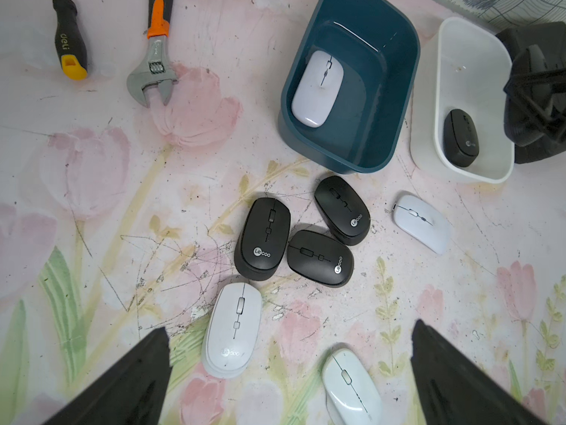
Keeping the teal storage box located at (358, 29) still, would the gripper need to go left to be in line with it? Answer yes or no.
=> No
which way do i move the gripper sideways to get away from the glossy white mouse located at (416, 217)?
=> left
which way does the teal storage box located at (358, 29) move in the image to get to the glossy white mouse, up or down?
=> down
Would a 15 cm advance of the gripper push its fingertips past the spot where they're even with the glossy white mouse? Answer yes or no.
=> No
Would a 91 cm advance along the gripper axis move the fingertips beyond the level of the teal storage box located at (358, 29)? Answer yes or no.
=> Yes
